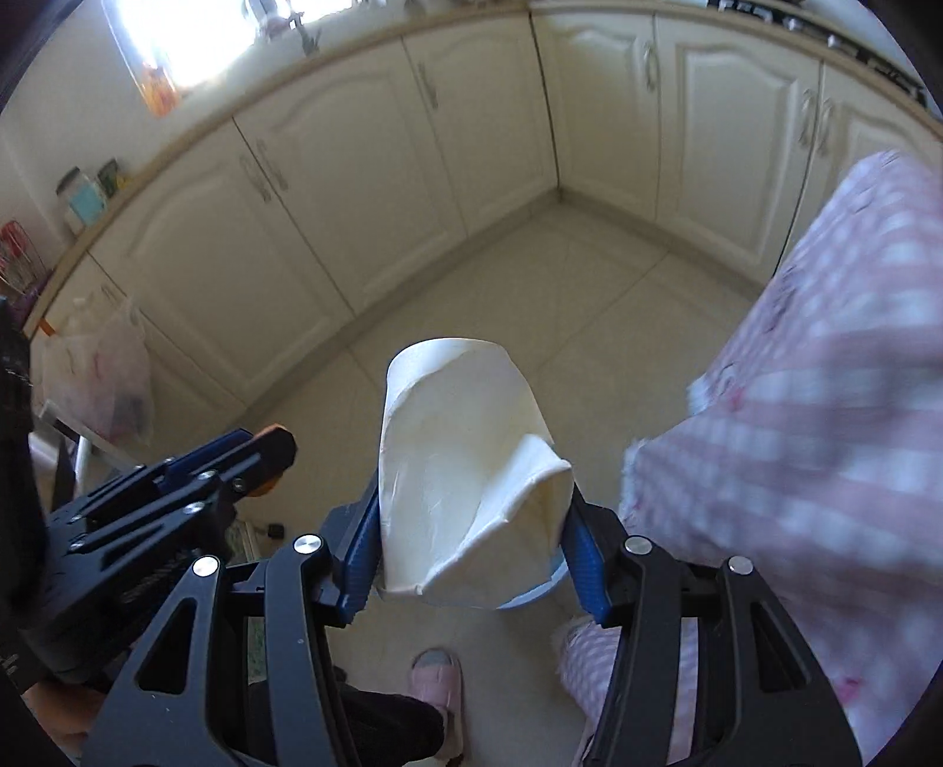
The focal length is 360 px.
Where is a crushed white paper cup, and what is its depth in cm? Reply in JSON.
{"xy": [466, 472], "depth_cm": 10.0}
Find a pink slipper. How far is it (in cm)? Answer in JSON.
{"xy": [437, 679], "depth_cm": 51.3}
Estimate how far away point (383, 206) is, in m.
0.868
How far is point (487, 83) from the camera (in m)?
0.767
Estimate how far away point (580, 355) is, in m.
0.881
